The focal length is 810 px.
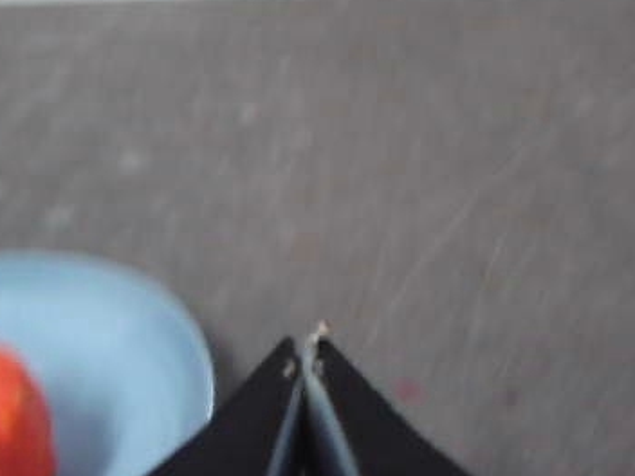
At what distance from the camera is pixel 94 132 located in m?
0.50

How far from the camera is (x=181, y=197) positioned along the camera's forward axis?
43.2 centimetres

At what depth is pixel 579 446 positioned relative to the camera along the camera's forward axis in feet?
0.92

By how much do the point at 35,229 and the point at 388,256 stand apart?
0.597 ft

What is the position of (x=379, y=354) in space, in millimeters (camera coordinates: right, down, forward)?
(25, 46, 325)

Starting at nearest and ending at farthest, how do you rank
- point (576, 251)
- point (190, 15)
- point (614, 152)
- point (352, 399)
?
point (352, 399)
point (576, 251)
point (614, 152)
point (190, 15)

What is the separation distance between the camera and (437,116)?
49.4 centimetres

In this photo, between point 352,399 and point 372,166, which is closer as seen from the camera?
point 352,399

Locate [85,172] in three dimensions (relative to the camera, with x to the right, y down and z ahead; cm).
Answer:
(-13.3, -3.8, 46.2)

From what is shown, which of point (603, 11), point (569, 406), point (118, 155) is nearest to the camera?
point (569, 406)

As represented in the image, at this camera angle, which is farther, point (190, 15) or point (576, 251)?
point (190, 15)

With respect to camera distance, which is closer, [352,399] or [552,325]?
[352,399]

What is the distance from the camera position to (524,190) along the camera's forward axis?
418 millimetres

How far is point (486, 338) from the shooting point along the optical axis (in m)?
0.33

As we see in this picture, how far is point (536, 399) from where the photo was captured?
0.982 feet

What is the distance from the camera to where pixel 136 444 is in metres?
0.29

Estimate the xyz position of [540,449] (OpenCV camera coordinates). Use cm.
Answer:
(7.5, 7.2, 28.0)

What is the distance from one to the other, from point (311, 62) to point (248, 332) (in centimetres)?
29.4

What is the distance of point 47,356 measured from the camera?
33.0cm

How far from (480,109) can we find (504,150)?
0.05 meters

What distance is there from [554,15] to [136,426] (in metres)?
0.48

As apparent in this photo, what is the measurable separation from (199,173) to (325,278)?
0.12 m

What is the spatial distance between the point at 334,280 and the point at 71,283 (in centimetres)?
11.4
